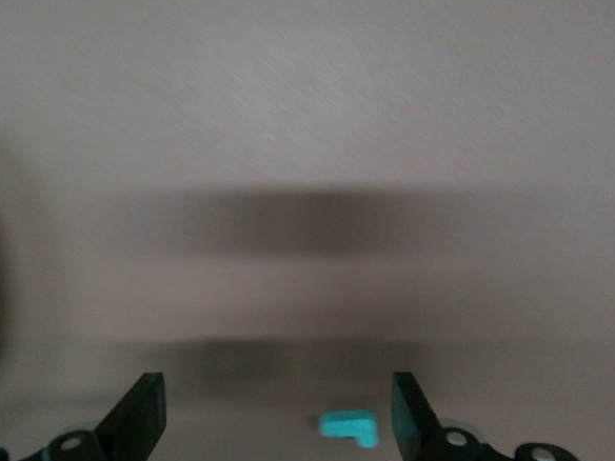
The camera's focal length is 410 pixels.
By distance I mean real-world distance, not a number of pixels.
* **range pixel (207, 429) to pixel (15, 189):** 0.146 meters
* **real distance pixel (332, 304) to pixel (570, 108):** 0.136 meters
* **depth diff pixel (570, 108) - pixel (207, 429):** -0.028 meters
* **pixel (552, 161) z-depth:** 0.180 meters
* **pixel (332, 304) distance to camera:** 0.192 meters
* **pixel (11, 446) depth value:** 0.205 meters
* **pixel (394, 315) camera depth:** 0.193 meters
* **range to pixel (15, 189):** 0.182 meters
